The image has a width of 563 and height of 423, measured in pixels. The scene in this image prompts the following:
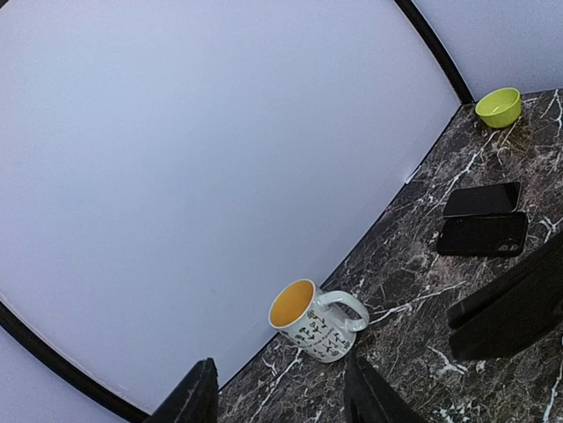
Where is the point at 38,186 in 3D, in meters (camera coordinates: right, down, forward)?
(-0.441, -0.049, 0.444)

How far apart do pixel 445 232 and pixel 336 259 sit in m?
0.26

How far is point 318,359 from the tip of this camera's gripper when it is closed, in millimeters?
381

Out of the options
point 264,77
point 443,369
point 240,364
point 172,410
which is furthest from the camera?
point 240,364

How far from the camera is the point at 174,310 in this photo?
548 millimetres

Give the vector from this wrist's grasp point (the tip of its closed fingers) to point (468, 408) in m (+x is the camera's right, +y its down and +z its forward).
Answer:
(0.205, 0.155, 0.137)

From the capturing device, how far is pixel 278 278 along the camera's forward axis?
0.61m

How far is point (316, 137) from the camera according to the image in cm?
60.6

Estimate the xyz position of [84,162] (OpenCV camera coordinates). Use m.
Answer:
(-0.345, -0.091, 0.471)

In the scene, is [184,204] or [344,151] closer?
[184,204]

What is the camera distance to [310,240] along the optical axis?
62.1 centimetres

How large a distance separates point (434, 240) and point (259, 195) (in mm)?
332

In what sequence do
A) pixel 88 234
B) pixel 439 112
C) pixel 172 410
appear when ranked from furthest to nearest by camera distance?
pixel 439 112 → pixel 88 234 → pixel 172 410

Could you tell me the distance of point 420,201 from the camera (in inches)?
22.25

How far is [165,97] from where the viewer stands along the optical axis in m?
0.51

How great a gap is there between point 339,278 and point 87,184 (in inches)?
20.22

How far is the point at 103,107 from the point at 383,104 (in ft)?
1.97

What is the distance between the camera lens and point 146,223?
519mm

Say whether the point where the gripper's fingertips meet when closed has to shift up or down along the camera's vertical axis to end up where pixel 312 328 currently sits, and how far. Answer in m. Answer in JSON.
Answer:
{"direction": "down", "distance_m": 0.103}

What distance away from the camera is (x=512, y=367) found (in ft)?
0.73

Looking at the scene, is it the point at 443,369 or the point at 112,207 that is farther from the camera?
the point at 112,207

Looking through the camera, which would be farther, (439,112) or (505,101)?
(439,112)

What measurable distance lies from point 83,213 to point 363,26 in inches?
29.13

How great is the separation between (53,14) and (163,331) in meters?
0.69

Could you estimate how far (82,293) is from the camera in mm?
488

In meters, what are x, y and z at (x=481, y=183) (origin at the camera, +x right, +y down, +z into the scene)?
(0.377, -0.052, 0.459)

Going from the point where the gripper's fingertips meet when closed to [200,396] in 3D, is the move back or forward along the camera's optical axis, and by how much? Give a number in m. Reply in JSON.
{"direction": "back", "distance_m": 0.021}
